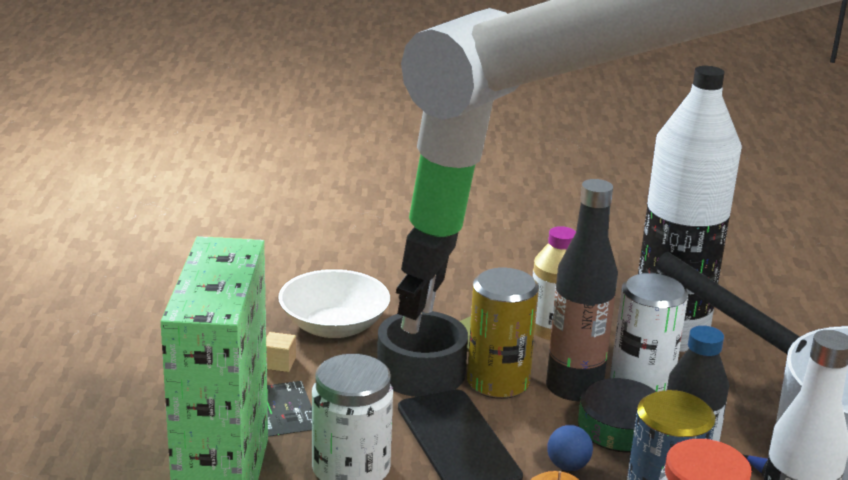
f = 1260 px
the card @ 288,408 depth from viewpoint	1.26 m
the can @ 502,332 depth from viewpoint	1.25 m
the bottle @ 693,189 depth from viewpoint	1.30 m
